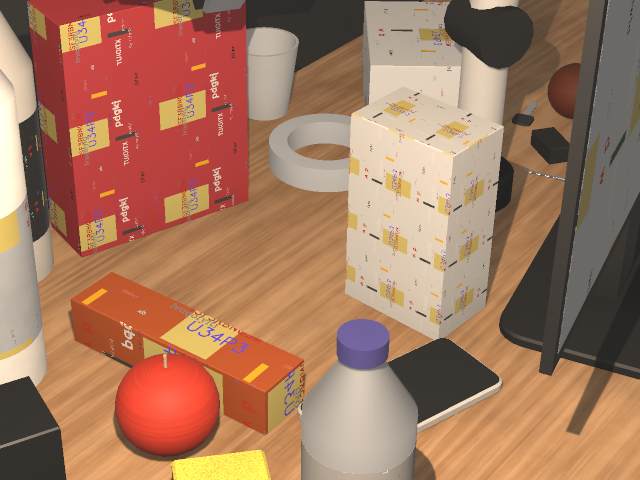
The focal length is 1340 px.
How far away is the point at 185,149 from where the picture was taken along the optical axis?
45.70 inches

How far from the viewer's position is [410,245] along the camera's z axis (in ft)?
3.395

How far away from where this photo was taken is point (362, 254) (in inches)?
42.39

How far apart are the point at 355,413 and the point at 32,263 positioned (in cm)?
31.5

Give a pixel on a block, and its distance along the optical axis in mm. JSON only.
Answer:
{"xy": [550, 145], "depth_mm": 1296}

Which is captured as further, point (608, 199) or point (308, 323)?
point (308, 323)

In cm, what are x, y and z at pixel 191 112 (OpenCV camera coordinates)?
(-11.0, -10.9, 114.6)

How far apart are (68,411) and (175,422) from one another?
0.117m

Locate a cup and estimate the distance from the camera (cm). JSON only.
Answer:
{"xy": [269, 71], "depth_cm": 132.6}

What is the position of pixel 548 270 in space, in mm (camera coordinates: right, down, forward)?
(192, 26, 1129)

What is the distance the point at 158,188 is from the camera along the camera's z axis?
116.3 centimetres

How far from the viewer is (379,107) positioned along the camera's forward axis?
102.8 cm

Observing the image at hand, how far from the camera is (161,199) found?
117.1 cm

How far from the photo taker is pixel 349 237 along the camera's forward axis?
1079 millimetres

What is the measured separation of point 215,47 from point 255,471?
403 millimetres

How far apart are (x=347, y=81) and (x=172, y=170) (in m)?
0.338

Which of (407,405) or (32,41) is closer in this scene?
(407,405)

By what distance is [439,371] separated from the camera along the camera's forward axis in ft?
3.332

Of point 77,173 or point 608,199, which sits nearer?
point 608,199
